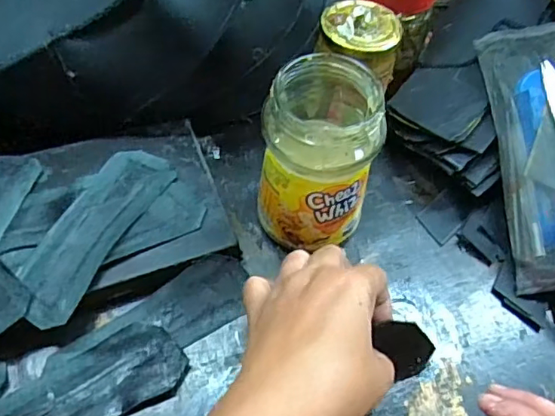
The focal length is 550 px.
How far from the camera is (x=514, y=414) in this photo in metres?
0.290

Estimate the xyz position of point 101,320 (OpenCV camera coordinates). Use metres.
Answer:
(-0.119, 0.076, 0.376)

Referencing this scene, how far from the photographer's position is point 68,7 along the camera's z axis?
379 mm

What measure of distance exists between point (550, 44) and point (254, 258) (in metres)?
0.286

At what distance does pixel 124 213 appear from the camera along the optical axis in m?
0.393

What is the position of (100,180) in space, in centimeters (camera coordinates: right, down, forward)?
(-12.9, -2.0, 40.7)

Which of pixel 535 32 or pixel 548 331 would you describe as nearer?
pixel 548 331

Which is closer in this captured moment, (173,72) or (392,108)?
(173,72)

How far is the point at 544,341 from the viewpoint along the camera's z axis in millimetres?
383

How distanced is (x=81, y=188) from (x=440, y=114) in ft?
0.919

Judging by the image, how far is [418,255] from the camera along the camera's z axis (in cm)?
41.6

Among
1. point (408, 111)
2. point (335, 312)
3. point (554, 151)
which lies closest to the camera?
point (335, 312)

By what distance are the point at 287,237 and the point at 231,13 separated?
16.0 cm

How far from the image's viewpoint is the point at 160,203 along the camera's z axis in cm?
40.1

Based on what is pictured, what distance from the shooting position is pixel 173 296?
383mm

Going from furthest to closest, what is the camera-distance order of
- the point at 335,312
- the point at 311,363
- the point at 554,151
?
the point at 554,151 > the point at 335,312 > the point at 311,363

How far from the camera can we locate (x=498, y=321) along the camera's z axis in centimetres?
38.9

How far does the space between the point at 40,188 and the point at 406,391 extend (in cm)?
29.4

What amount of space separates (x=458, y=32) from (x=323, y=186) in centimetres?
22.8

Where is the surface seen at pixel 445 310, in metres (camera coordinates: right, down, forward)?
(0.121, 0.074, 0.392)

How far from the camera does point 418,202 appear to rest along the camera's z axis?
1.457ft

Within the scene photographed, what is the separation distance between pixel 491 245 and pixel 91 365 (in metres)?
0.299

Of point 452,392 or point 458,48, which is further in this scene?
point 458,48
